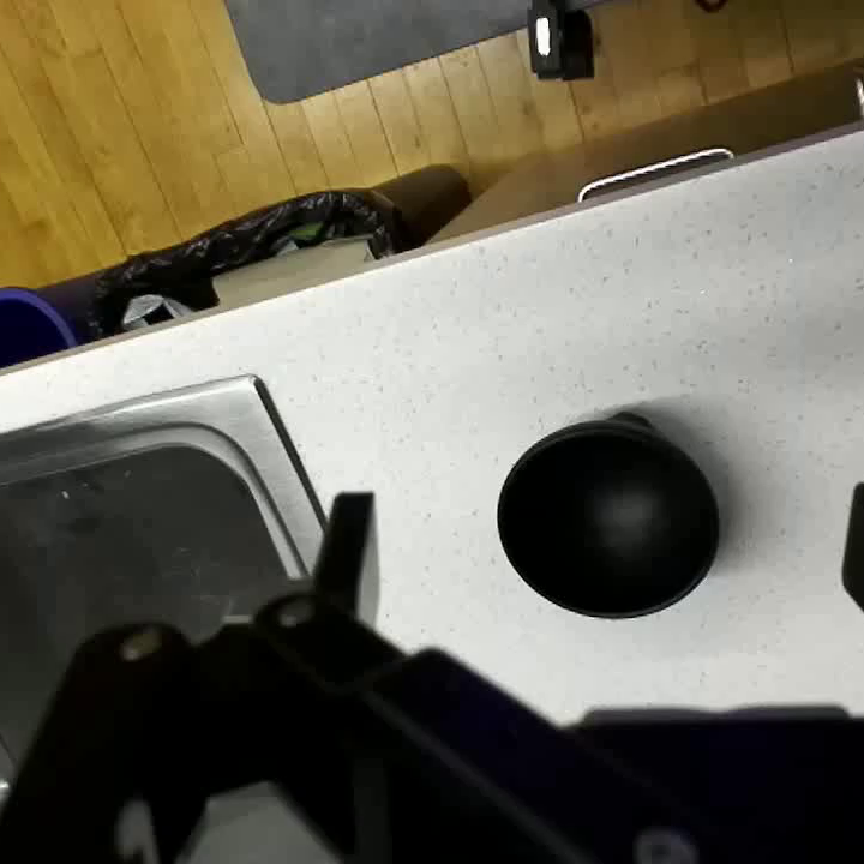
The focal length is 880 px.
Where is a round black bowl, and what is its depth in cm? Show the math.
Location: (607, 523)
Edge pixels: (534, 445), (684, 595)
Size in pixels = √((684 − 534)² + (595 − 445)²) = 212 px
Real size ≈ 12.1 cm
Depth = focal length × real size ÷ size in pixels = 880 × 12.1 ÷ 212 = 50.2 cm
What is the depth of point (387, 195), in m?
1.061
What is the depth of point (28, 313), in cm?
108.0
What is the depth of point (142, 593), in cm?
77.6
